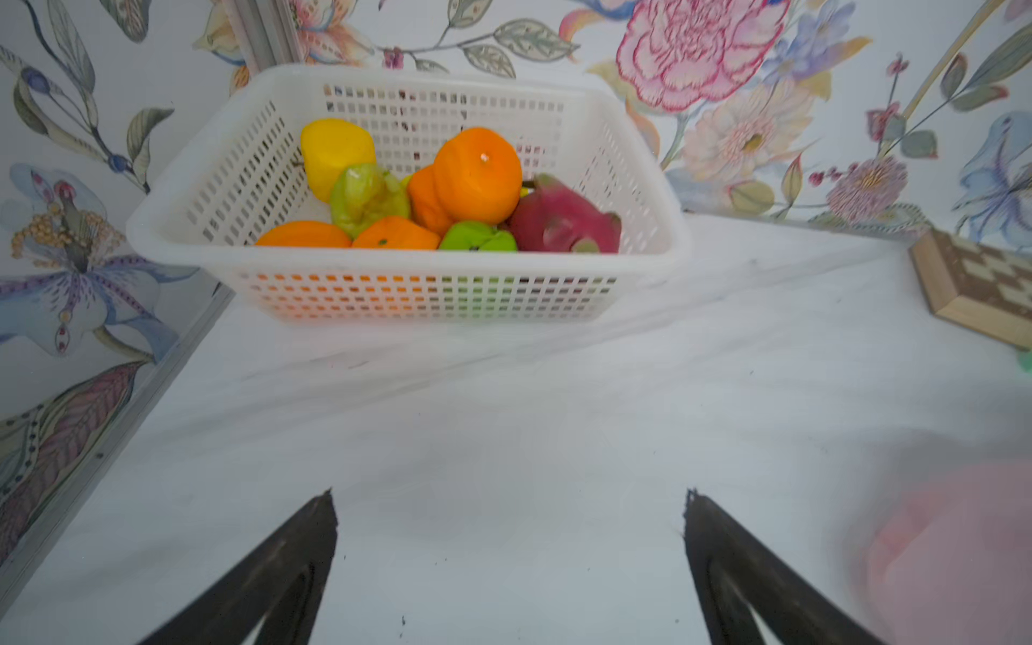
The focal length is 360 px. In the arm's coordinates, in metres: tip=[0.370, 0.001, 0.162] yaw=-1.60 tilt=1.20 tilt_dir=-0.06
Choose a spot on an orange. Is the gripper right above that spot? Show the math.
Orange: at (478, 173)
Spot straight below the gripper: (486, 592)
Offset right in the image ≈ -0.022 m
Offset up in the image ≈ 0.240 m
Image right, in the arm's axes = (cos(yaw), sin(yaw)) = (cos(-1.60), sin(-1.60)) = (-0.029, -1.000)
Image up, in the arm's axes = (-sin(yaw), cos(yaw)) = (1.000, -0.029)
Move = offset right × image right + offset up × image up = -0.022 × (-0.029, -1.000) + 0.240 × (1.000, -0.029) = (0.241, 0.015) m
Target = tip + move = (0.370, 0.001) + (0.241, 0.015) = (0.611, 0.016) m
Length of the move = √(0.241² + 0.015²) = 0.241 m
Lined up (within 0.02 m)? 0.241 ≥ 0.02, so no
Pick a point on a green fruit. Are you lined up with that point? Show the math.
Green fruit: at (471, 236)
Spot straight below the gripper: (486, 592)
Offset right in the image ≈ -0.025 m
Offset up in the image ≈ 0.203 m
Image right, in the arm's axes = (cos(yaw), sin(yaw)) = (cos(-1.60), sin(-1.60)) = (-0.029, -1.000)
Image up, in the arm's axes = (-sin(yaw), cos(yaw)) = (1.000, -0.029)
Move = offset right × image right + offset up × image up = -0.025 × (-0.029, -1.000) + 0.203 × (1.000, -0.029) = (0.204, 0.019) m
Target = tip + move = (0.370, 0.001) + (0.204, 0.019) = (0.574, 0.020) m
Length of the move = √(0.204² + 0.019²) = 0.205 m
Lined up (within 0.02 m)? 0.205 ≥ 0.02, so no
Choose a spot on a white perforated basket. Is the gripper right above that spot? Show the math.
White perforated basket: at (231, 189)
Spot straight below the gripper: (486, 592)
Offset right in the image ≈ -0.205 m
Offset up in the image ≈ 0.219 m
Image right, in the arm's axes = (cos(yaw), sin(yaw)) = (cos(-1.60), sin(-1.60)) = (-0.029, -1.000)
Image up, in the arm's axes = (-sin(yaw), cos(yaw)) = (1.000, -0.029)
Move = offset right × image right + offset up × image up = -0.205 × (-0.029, -1.000) + 0.219 × (1.000, -0.029) = (0.225, 0.199) m
Target = tip + move = (0.370, 0.001) + (0.225, 0.199) = (0.595, 0.200) m
Length of the move = √(0.225² + 0.199²) = 0.300 m
Lined up (within 0.02 m)? 0.300 ≥ 0.02, so no
